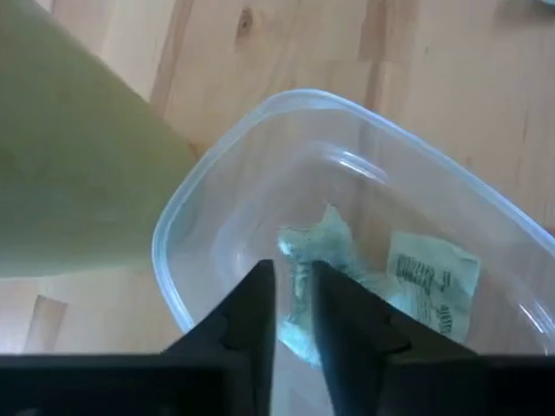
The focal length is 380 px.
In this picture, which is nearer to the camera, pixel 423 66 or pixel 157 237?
pixel 157 237

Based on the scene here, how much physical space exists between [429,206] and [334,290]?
0.279ft

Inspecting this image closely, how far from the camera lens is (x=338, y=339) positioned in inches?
3.14

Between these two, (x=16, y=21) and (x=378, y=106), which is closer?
(x=16, y=21)

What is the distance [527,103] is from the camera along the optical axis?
0.491 feet

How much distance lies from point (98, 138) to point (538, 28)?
0.170 m

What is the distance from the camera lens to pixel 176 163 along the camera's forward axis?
0.517 ft

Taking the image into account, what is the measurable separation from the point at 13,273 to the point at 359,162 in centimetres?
13.3

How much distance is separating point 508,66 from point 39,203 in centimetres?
17.5

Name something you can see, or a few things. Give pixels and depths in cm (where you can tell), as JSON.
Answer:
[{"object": "pale yellowish cup", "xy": [37, 173], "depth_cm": 8.9}, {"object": "clear plastic tub", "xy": [231, 198]}]

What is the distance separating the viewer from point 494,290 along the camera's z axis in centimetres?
14.1

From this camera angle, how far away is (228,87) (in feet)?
0.624

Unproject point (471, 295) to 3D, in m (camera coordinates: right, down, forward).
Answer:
(0.069, 0.031, 0.136)

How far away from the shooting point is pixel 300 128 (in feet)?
0.573

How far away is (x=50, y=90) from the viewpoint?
0.087 meters

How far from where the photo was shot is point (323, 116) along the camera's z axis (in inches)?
6.80

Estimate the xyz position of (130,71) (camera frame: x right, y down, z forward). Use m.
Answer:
(-0.085, -0.079, 0.212)

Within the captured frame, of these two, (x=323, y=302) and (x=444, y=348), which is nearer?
(x=444, y=348)
